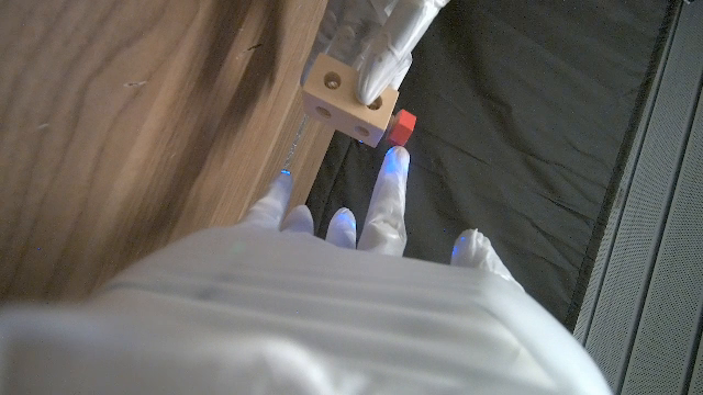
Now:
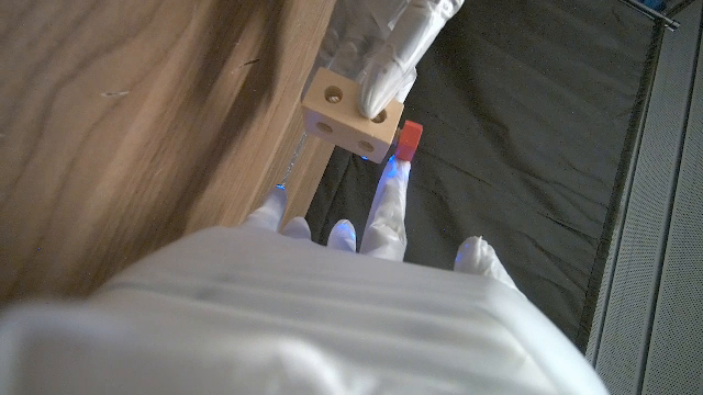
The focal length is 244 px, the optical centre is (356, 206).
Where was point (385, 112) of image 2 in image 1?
[380, 99]
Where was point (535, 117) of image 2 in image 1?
[539, 97]
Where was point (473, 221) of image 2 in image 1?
[473, 201]
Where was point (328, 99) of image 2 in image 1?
[328, 84]
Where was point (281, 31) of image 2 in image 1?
[282, 13]
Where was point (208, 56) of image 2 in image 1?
[214, 43]
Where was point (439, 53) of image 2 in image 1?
[444, 28]
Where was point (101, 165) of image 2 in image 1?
[126, 149]
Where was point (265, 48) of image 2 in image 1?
[267, 32]
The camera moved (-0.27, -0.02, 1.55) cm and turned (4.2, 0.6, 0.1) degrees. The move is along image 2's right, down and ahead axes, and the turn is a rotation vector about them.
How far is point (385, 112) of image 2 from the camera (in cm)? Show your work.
In image 1: (380, 99)
Lens distortion: small, but non-square pixels can throw off triangulation
Estimated depth ≈ 14.1 cm
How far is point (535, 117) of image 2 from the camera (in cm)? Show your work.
In image 1: (539, 97)
Lens distortion: small, but non-square pixels can throw off triangulation
Estimated depth ≈ 73.3 cm
